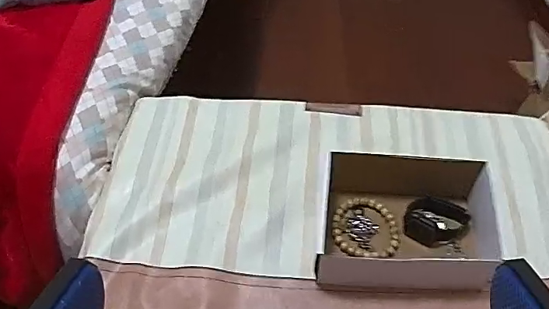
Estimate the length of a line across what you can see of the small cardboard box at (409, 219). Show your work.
Actual size: about 13.9 cm
Endpoints: (407, 290), (412, 157)
Size in the image = sqrt((412 - 407)^2 + (290 - 157)^2) = 133 px
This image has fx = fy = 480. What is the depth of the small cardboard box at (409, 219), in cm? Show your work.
Distance = focal length * actual size / size in the image = 480 * 13.9 / 133 = 50.2 cm
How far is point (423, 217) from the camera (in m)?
0.48
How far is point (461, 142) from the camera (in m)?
0.59
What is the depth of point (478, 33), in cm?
149.1
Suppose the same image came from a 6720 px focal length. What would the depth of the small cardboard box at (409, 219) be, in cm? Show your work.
Distance = focal length * actual size / size in the image = 6720 * 13.9 / 133 = 702.3 cm
